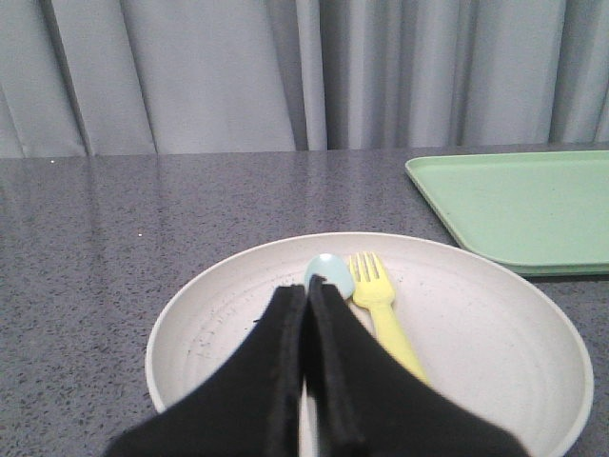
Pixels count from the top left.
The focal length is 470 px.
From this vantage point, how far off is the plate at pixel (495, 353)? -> ~240mm
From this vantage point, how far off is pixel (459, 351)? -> ~244mm
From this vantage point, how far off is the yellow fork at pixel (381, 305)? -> ~273mm
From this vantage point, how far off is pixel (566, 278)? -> ~314mm
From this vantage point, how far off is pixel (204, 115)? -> ~641mm
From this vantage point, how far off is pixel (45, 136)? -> ~642mm
